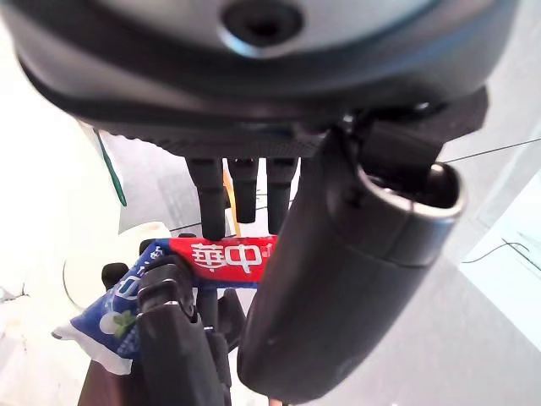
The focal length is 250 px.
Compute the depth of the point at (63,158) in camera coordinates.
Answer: 38.5 centimetres
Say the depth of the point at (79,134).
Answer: 41.3 centimetres
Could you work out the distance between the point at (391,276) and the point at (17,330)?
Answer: 28.0 centimetres
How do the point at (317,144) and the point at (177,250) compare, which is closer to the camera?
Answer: the point at (317,144)
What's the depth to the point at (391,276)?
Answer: 5.5 centimetres
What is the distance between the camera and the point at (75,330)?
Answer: 11.4 centimetres
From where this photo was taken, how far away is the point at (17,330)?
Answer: 19.7 centimetres
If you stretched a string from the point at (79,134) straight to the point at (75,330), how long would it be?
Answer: 41.5 centimetres
